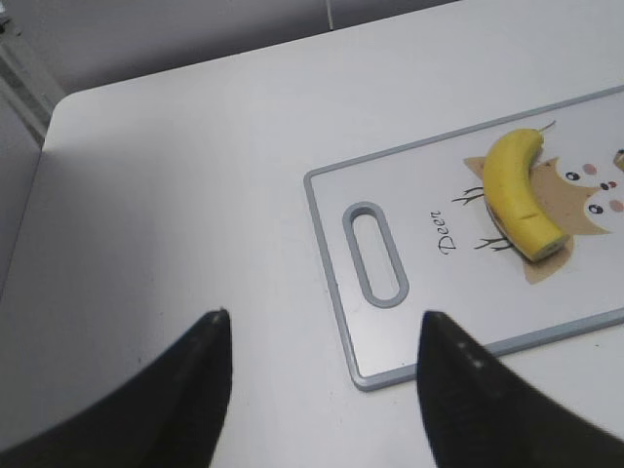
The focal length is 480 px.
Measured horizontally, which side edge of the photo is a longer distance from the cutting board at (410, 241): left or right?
Left.
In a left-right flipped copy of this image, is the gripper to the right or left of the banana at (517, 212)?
Right.
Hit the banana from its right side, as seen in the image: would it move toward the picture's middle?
Yes.
